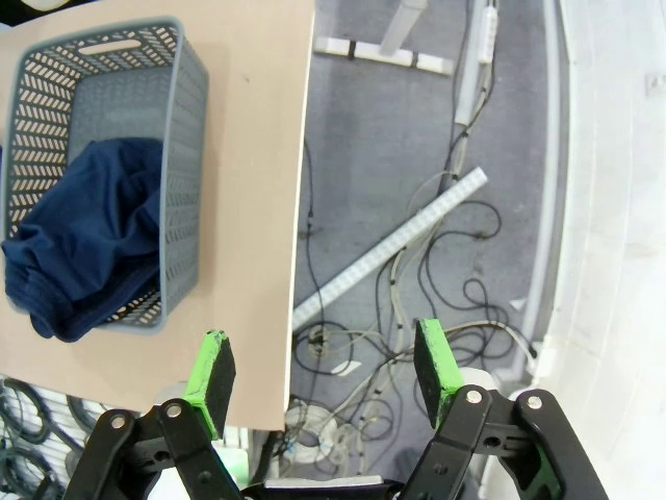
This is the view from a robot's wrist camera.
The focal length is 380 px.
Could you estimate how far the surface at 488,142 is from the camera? approximately 52 in
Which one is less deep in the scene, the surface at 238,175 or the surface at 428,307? the surface at 238,175
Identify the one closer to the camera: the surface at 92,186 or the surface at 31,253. the surface at 31,253
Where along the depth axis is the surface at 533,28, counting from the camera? approximately 49 in
